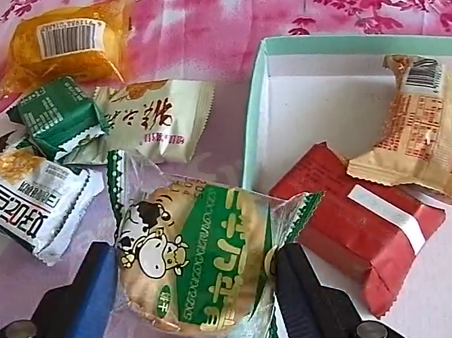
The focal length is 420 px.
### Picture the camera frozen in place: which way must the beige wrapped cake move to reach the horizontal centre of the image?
left

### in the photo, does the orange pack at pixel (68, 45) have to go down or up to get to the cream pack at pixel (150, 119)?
down

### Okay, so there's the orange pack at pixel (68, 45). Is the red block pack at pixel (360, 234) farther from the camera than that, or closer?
closer

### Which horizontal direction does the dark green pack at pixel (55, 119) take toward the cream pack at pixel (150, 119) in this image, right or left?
right

